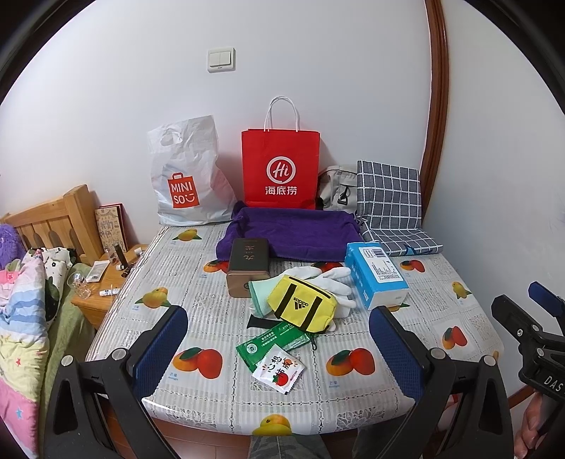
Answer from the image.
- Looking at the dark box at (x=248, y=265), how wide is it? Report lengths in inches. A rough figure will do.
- roughly 3 in
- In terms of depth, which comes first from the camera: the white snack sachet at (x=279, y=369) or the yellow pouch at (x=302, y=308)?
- the white snack sachet
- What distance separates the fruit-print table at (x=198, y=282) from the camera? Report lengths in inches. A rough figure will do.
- roughly 17 in
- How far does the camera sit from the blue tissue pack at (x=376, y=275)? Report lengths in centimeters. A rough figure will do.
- roughly 39 cm
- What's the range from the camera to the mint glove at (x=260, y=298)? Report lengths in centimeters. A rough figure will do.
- roughly 37 cm
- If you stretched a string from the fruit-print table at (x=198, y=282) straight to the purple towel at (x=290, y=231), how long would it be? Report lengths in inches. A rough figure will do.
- roughly 12 in
